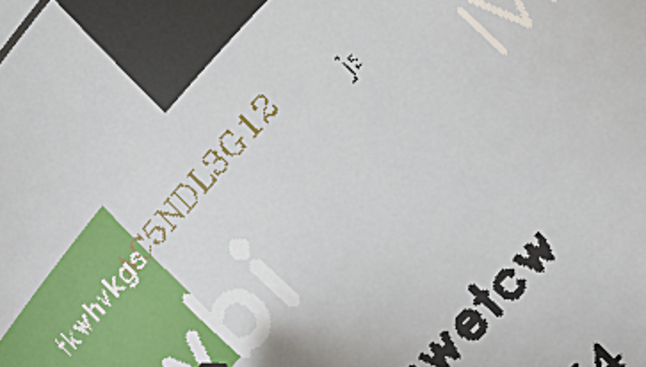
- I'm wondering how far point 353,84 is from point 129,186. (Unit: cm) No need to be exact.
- approx 4 centimeters
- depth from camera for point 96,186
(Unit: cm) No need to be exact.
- Depth: 11 centimeters.
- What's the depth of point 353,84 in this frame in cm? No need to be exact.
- Around 10 centimeters.
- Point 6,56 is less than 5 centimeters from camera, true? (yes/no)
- no
